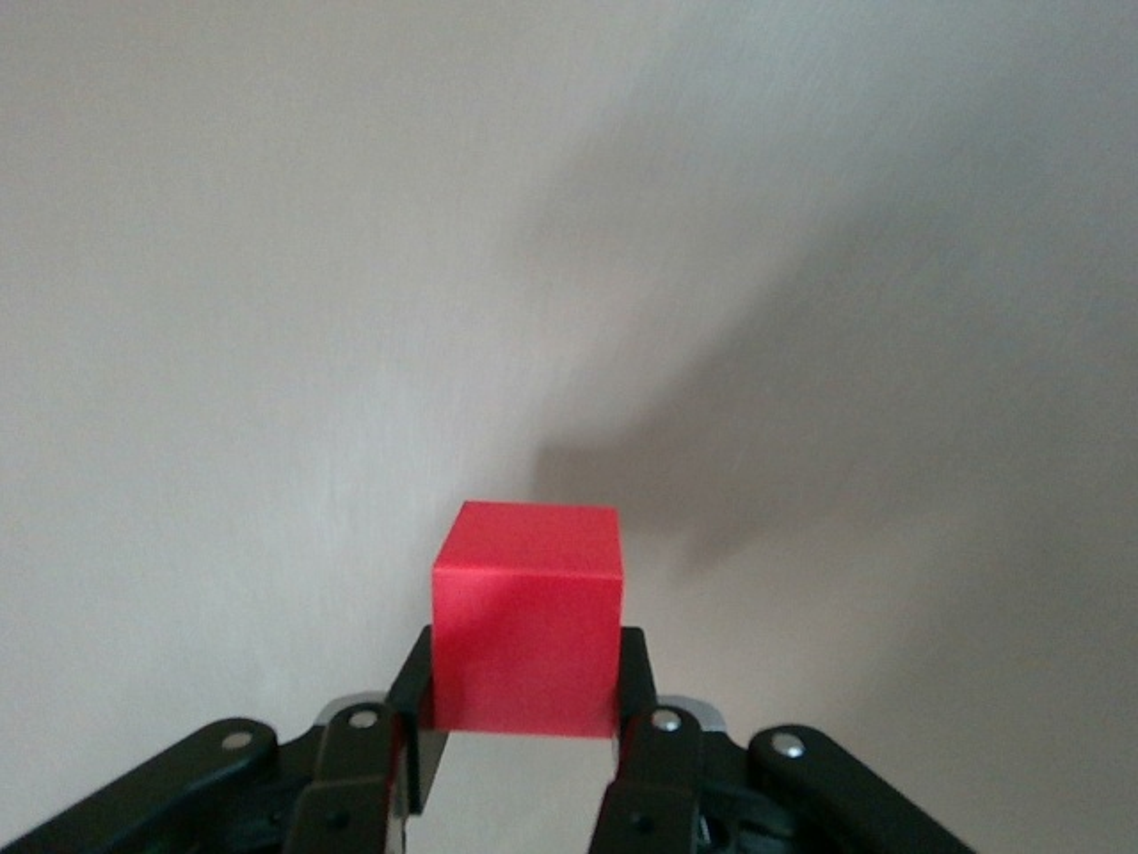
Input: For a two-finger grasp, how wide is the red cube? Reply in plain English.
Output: About 35 mm, judging by the image.
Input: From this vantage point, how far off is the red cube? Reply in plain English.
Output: 125 mm, roughly.
